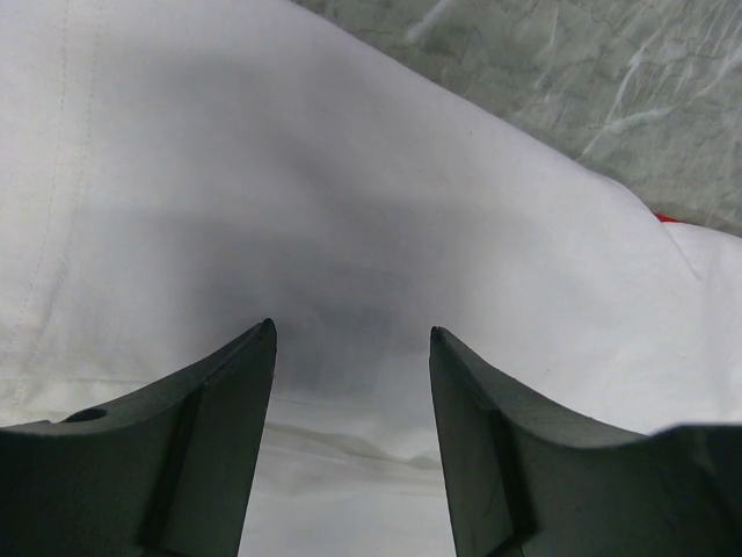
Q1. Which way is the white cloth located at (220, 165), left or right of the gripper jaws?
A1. Left!

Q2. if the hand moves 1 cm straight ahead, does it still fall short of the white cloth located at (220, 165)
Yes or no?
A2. Yes

